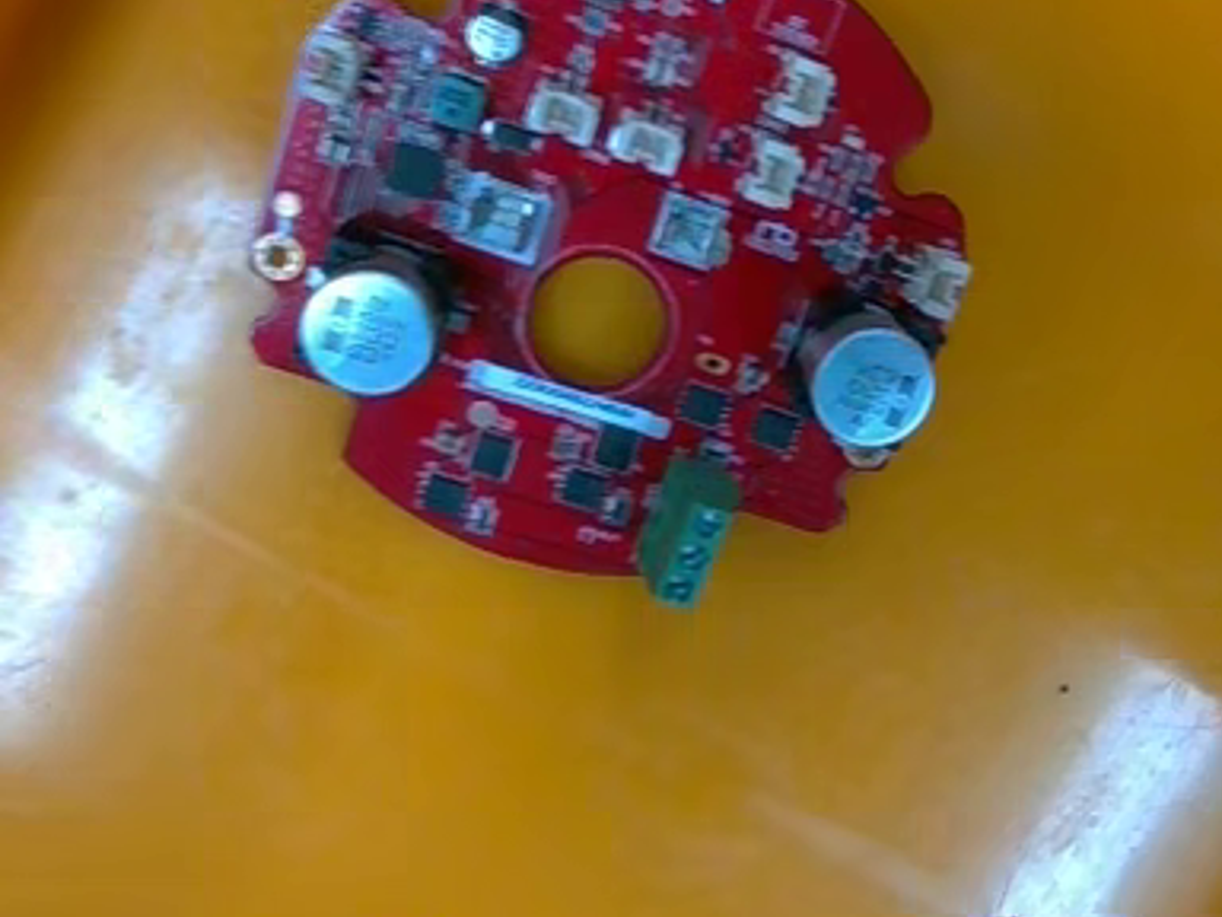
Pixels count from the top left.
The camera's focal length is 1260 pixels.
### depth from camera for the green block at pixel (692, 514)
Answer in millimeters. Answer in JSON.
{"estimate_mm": 164}

